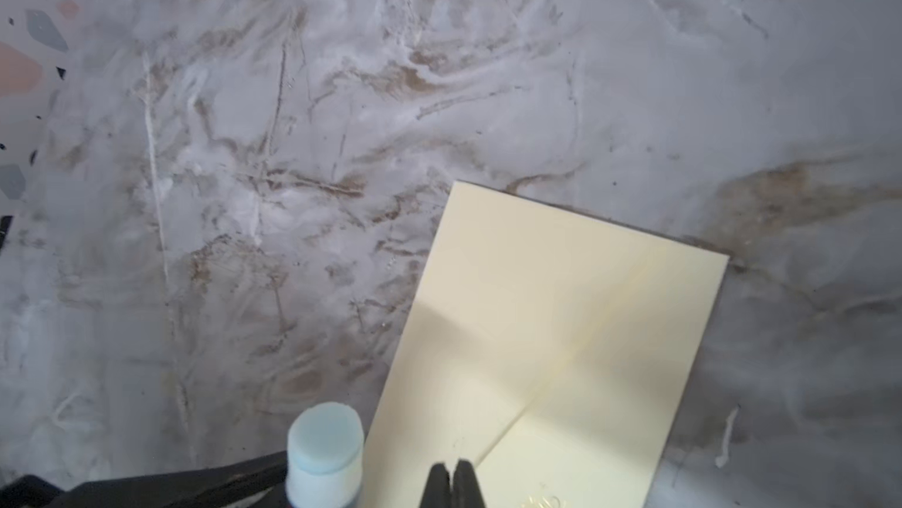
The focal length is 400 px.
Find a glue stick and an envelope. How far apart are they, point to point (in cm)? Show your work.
Glue stick: pixel (325, 433), depth ~ 12.5 cm
Envelope: pixel (559, 315), depth ~ 15.4 cm
Gap across the image ~ 8.8 cm
Depth gap = 15.4 - 12.5 = 2.9 cm
Distance = sqrt(gap across the image**2 + depth gap**2) = sqrt(8.8**2 + 2.9**2) = 9.3 cm
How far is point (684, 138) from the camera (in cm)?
14.5
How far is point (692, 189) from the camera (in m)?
0.141
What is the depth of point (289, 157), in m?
0.238
